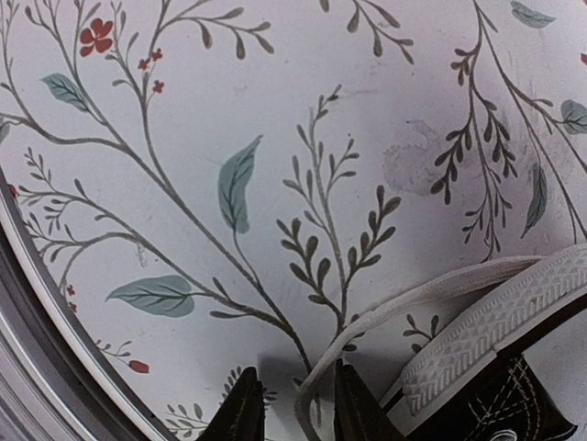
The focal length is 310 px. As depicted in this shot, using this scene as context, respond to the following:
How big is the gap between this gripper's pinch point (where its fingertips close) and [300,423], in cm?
2.6

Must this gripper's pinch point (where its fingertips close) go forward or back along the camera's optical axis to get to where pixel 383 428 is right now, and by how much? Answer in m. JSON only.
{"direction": "back", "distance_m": 0.036}

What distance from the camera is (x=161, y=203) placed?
3.54 inches

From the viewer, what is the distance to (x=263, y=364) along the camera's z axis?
0.320 feet

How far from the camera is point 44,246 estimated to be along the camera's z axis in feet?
0.301

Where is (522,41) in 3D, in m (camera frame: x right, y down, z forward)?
(0.085, -0.066, 0.082)

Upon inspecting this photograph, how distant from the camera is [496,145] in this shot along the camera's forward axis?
0.288ft

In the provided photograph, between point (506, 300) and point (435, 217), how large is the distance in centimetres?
3.5

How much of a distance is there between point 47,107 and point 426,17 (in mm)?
137

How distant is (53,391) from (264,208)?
13.5cm

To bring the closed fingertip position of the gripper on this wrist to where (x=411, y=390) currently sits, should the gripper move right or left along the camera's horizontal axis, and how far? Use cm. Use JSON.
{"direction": "right", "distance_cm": 3.6}

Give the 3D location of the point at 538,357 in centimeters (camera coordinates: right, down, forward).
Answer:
(6.7, 3.8, 6.2)

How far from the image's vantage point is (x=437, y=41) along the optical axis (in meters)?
0.083

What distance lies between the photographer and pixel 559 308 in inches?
2.48

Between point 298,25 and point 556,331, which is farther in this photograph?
point 298,25

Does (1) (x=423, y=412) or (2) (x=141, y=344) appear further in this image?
(2) (x=141, y=344)

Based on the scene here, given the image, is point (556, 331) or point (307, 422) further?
point (307, 422)

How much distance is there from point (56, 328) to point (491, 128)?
18.8 centimetres

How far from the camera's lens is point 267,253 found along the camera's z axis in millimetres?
92

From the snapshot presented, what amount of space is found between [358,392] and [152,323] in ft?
0.229

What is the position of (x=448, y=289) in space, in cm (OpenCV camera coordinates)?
(5.1, 2.4, 9.4)

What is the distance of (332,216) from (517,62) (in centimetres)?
9.0

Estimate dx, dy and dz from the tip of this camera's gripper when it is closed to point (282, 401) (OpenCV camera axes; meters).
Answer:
(-0.006, 0.013, 0.006)

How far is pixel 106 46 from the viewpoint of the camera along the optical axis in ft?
0.271

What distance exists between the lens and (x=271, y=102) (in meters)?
0.086
